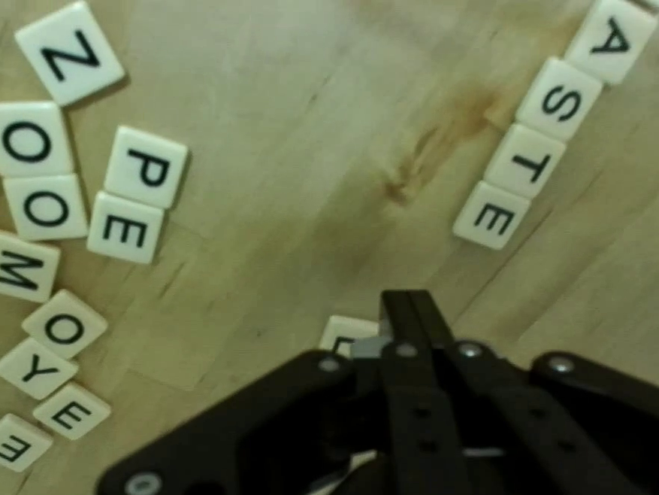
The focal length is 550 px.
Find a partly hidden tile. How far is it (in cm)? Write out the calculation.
Pixel: (63, 324)
Edge pixels: (46, 303), (84, 347)
Apparent size = sqrt((84 - 46)^2 + (347 - 303)^2) = 58 px
Actual size ≈ 1.9 cm
Distance from the camera = focal length * actual size / apparent size = 550 * 1.9 / 58 = 18.0 cm
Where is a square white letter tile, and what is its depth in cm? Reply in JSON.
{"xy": [564, 91], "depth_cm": 15.6}
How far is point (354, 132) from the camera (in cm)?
15.7
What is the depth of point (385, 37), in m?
0.145
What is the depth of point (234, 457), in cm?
9.3
